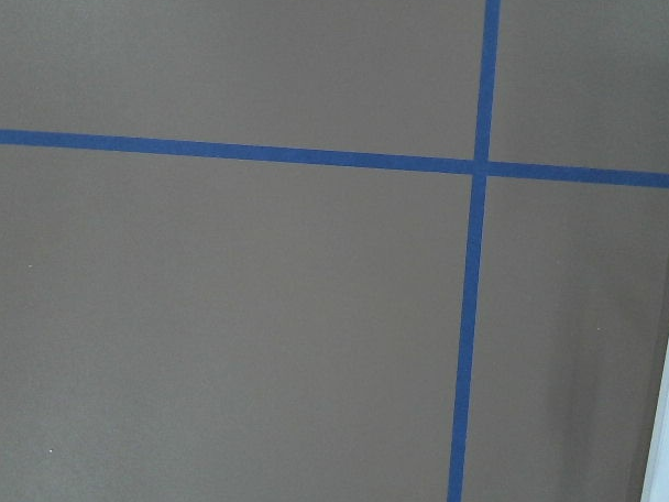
Tell me how far it is between the surface at (336,222) and the surface at (28,393). Tell me briefly.
Answer:
They're about 25.1 cm apart.
Along the viewing direction, how far away is the surface at (336,222)? Tell me briefly.
Answer:
About 35.7 cm.
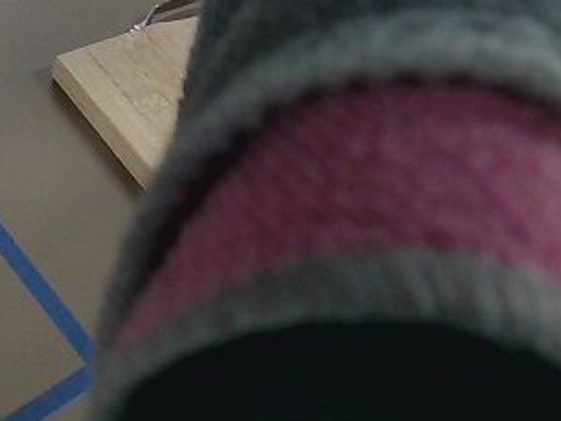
Tell me how far it is between the surface at (194,98) and the surface at (536,192). Tell me briefly.
Answer:
They're about 4.1 cm apart.
Along the viewing direction, how far away is the surface at (83,311)? Tell me briefly.
Answer:
About 40.3 cm.
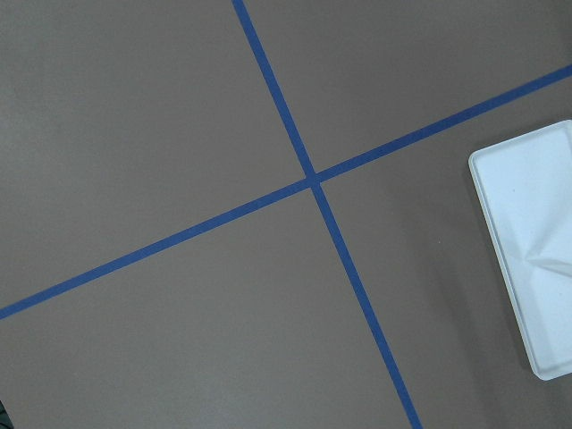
Tell me how far it is between the surface at (501,292) and the surface at (533,305). Tell me briefly.
Answer:
They're about 3.3 cm apart.
Along the viewing direction, how far away is the surface at (231,411)? Tell me briefly.
Answer:
About 43.7 cm.
